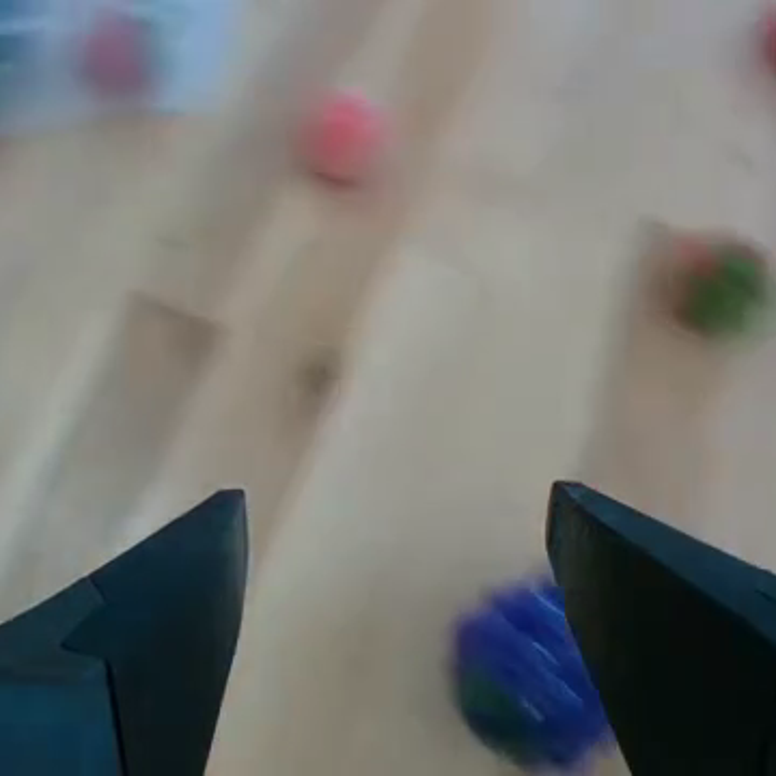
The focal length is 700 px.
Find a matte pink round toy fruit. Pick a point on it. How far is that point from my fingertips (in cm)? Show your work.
Where the fingertips would meet: pixel (394, 517), depth ≈ 11.0 cm
Matte pink round toy fruit: pixel (345, 130), depth ≈ 26.1 cm
Forward = object depth - fingertip depth = 26.1 - 11.0 = 15.1 cm
Right of the fingertips ≈ -0.4 cm
Down from the fingertips ≈ -11.8 cm
Total distance = √(forward² + right² + down²) = √(15.1² + (-0.4)² + (-11.8)²) = 19.2 cm
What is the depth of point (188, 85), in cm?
27.0
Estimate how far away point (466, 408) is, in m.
0.249
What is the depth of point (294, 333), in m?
0.253
